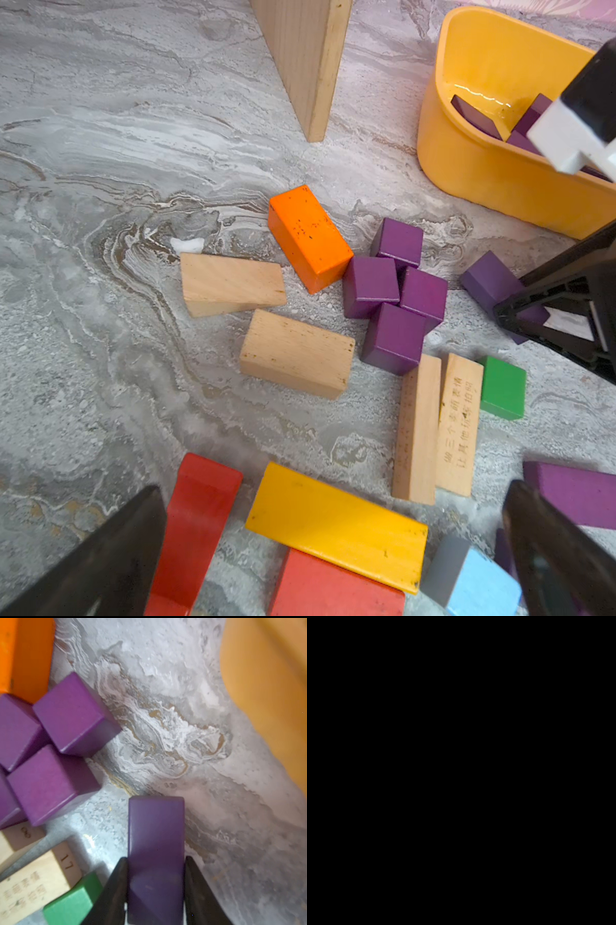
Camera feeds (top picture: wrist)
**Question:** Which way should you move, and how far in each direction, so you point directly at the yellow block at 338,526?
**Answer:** Roughly 0.1 cm to the right and 8.3 cm down.

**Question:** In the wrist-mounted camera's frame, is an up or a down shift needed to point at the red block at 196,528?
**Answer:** The gripper should go down.

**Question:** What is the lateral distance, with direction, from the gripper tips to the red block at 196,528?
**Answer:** Something like 6.6 cm to the left.

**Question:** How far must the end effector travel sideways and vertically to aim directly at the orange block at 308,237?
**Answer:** Move 1.8 cm to the left and 2.3 cm up.

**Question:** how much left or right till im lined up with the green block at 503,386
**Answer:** Probably 10.9 cm to the right.

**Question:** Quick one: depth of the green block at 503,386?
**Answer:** Roughly 22.4 cm.

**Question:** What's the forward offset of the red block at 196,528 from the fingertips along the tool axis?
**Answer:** 3.9 cm more.

